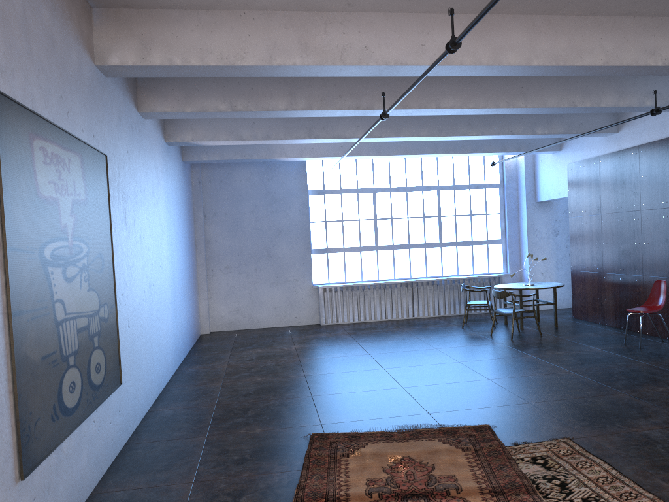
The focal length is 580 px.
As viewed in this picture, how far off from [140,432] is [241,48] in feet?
12.7

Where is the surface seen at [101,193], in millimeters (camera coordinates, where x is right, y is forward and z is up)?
(-2255, 5065, 611)

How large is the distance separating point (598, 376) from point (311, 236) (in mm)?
7410

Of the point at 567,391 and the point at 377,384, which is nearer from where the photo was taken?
the point at 567,391

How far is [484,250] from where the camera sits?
1368 centimetres

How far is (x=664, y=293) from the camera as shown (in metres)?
8.75

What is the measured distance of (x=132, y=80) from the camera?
22.1 feet

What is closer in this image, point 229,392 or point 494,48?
point 494,48

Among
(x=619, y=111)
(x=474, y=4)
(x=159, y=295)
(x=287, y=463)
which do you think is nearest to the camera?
(x=287, y=463)

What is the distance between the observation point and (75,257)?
4257mm

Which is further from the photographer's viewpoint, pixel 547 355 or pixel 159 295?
pixel 547 355

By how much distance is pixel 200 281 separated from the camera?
12.3m

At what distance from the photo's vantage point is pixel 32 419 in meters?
3.33

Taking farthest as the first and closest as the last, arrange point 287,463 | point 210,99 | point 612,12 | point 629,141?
point 629,141 > point 210,99 > point 612,12 > point 287,463

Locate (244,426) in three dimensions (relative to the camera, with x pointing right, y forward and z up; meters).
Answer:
(-1.14, 5.79, -1.63)

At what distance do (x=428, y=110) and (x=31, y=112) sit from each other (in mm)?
5095

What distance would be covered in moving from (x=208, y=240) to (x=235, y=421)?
7.15 metres

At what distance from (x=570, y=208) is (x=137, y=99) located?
28.0 ft

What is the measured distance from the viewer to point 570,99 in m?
7.86

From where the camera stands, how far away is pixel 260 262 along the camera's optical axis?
41.7ft

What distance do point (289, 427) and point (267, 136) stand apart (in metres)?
5.07

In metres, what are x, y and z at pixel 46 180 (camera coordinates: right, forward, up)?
(-2.03, 3.75, 0.54)

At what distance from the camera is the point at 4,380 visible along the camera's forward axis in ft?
9.97
